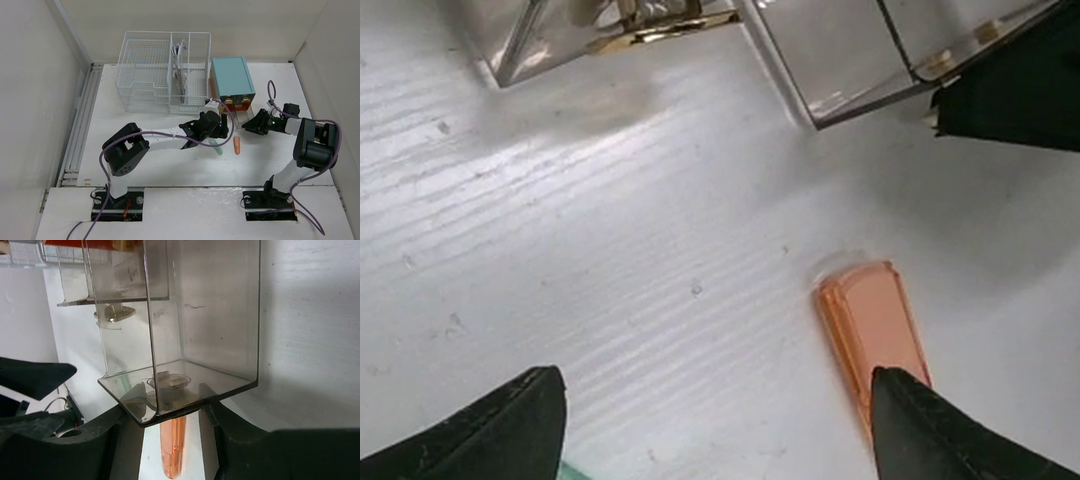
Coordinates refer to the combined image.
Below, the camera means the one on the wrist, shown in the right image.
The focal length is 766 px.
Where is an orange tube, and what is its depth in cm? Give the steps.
Position in the image: (875, 338)
Edge pixels: (838, 364), (918, 335)
Apparent span = sqrt((918 - 838)^2 + (364 - 335)^2) = 85 px
Physical span ≈ 2.8 cm
Depth = focal length * physical span / apparent span = 766 * 2.8 / 85 = 25.2 cm
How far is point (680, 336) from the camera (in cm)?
22.6
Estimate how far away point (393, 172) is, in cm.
19.6
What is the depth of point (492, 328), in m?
0.204
